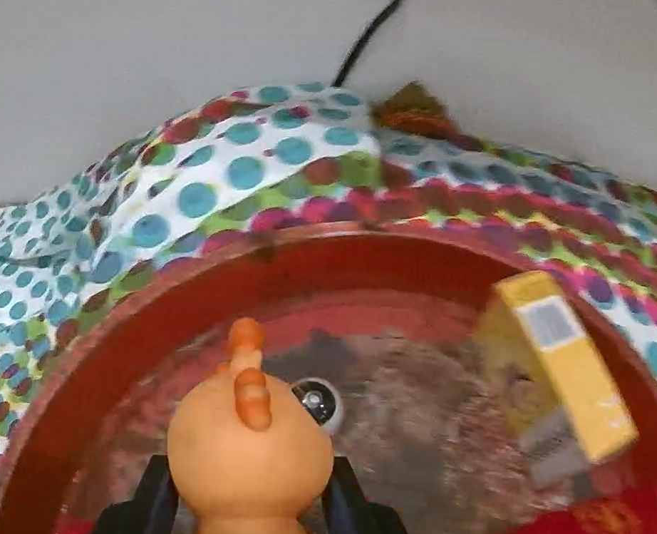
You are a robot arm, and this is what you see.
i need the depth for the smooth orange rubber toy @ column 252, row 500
roughly 0.087 m
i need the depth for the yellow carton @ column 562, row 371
roughly 0.156 m
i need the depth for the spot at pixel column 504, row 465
roughly 0.179 m
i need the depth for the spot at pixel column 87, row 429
roughly 0.166 m
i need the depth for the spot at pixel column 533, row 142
roughly 0.350 m
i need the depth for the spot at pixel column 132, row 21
roughly 0.310 m
